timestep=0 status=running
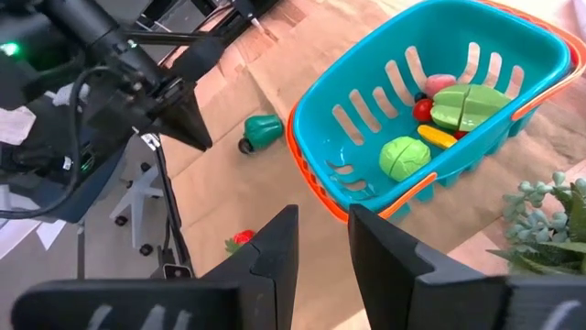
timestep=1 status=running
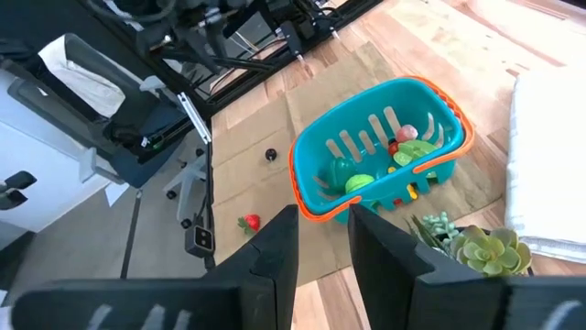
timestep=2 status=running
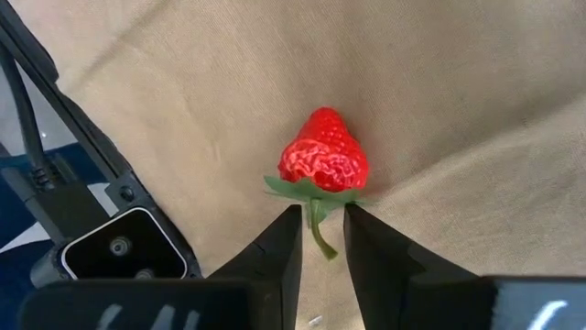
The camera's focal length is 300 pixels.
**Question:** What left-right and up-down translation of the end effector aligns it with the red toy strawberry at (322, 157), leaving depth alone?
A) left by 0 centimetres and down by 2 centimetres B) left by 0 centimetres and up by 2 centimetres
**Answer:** B

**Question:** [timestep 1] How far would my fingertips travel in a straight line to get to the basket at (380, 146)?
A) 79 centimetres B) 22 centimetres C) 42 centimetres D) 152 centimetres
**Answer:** C

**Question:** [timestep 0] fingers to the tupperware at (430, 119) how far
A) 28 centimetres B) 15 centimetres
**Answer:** A

